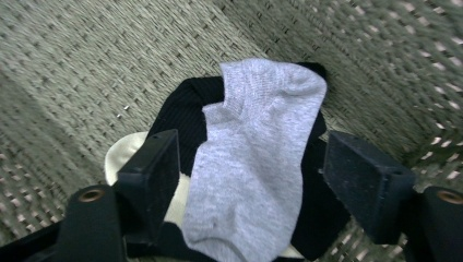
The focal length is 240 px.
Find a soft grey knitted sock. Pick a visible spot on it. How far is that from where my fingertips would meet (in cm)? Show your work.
Where the fingertips would meet: at (249, 144), depth ≈ 11.2 cm
Soft grey knitted sock: at (245, 194), depth ≈ 15.3 cm
Forward = object depth - fingertip depth = 15.3 - 11.2 = 4.1 cm
Right of the fingertips ≈ 0.0 cm
Down from the fingertips ≈ 3.5 cm
Distance = √(forward² + right² + down²) = √(4.1² + 0.0² + 3.5²) = 5.4 cm
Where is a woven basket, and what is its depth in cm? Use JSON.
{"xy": [98, 57], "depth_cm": 20.2}
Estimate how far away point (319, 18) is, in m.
0.18
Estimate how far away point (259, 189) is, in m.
0.15
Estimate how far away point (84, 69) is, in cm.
20.2
